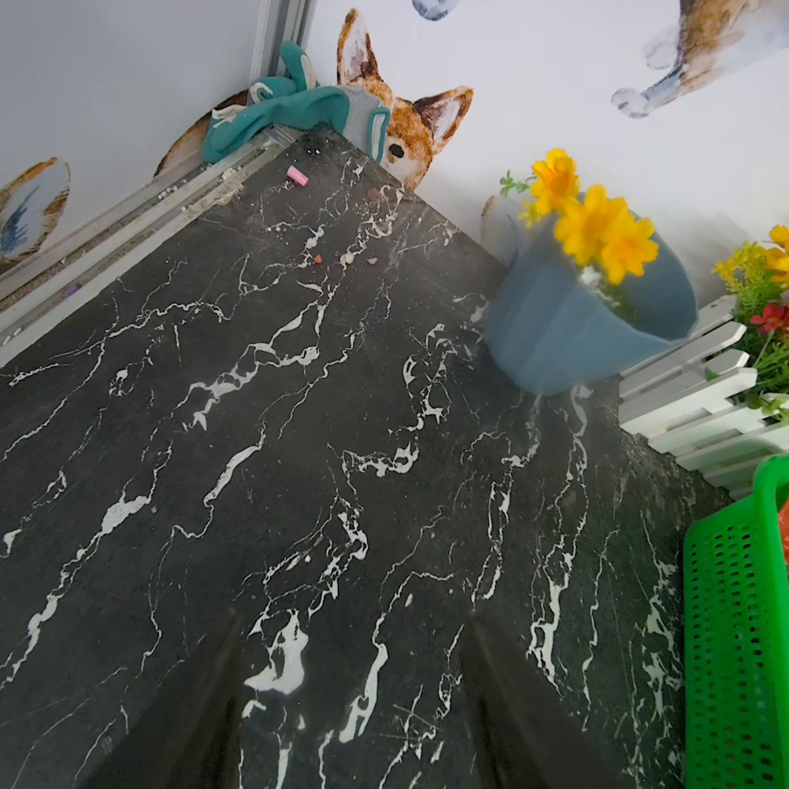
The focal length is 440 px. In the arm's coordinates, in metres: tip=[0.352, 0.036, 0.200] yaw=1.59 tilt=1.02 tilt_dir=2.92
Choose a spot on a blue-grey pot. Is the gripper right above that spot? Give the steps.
Blue-grey pot: pixel (555, 335)
Where the gripper would land: (236, 642)
Offset right in the image ≈ 0.207 m
Offset up in the image ≈ 0.197 m
Image right, in the arm's axes = (cos(yaw), sin(yaw)) = (cos(1.59), sin(1.59)) = (-0.019, 1.000)
Image up, in the arm's axes = (-sin(yaw), cos(yaw)) = (-1.000, -0.019)
Move = offset right × image right + offset up × image up = 0.207 × (-0.019, 1.000) + 0.197 × (-1.000, -0.019) = (-0.201, 0.203) m
Target = tip + move = (0.352, 0.036) + (-0.201, 0.203) = (0.151, 0.239) m
Distance to move = √((-0.201)² + 0.203²) = 0.286 m
Lined up (within 0.02 m)? 0.286 ≥ 0.02, so no
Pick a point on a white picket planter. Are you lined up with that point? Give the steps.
White picket planter: pixel (678, 390)
Where the gripper would land: (236, 642)
Offset right in the image ≈ 0.353 m
Offset up in the image ≈ 0.185 m
Image right, in the arm's axes = (cos(yaw), sin(yaw)) = (cos(1.59), sin(1.59)) = (-0.019, 1.000)
Image up, in the arm's axes = (-sin(yaw), cos(yaw)) = (-1.000, -0.019)
Move = offset right × image right + offset up × image up = 0.353 × (-0.019, 1.000) + 0.185 × (-1.000, -0.019) = (-0.192, 0.349) m
Target = tip + move = (0.352, 0.036) + (-0.192, 0.349) = (0.160, 0.385) m
Distance to move = √((-0.192)² + 0.349²) = 0.398 m
Lined up (within 0.02 m)? 0.398 ≥ 0.02, so no
